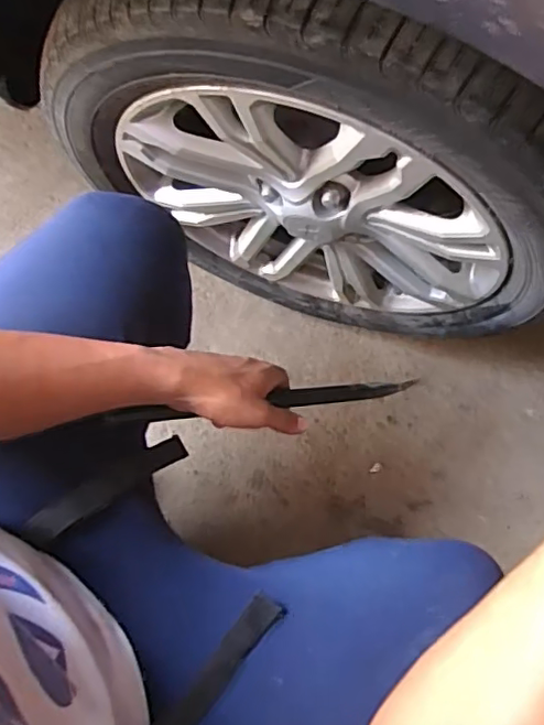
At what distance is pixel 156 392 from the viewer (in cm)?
52.5

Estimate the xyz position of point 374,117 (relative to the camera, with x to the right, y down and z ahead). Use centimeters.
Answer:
(7.2, -17.1, 42.4)

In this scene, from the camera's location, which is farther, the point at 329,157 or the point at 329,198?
the point at 329,198

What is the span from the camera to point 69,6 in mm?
473

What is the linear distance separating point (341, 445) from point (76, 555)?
43.0 centimetres

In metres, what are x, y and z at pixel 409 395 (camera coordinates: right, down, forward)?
(0.196, 0.046, 0.876)

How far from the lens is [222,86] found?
1.525ft

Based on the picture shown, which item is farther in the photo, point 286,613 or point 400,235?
point 400,235

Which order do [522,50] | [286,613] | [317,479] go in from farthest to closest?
[317,479] > [286,613] > [522,50]

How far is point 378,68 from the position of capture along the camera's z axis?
384 millimetres

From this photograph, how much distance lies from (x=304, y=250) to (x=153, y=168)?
200mm

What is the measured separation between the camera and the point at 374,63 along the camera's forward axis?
38.2 centimetres

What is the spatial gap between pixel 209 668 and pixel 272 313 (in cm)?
52.1

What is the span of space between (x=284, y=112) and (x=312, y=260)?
271 mm

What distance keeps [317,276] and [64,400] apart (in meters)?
0.435

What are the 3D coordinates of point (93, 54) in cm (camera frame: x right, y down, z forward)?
(-13.5, -23.4, 47.5)

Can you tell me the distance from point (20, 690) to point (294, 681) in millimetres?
193

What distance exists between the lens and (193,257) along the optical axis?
2.749 ft

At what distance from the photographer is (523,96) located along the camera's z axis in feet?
1.302

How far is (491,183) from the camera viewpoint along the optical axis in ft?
1.449

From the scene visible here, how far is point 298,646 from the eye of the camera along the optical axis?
1.627ft

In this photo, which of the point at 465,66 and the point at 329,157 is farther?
the point at 329,157

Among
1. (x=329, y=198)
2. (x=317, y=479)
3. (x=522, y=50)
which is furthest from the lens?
(x=317, y=479)
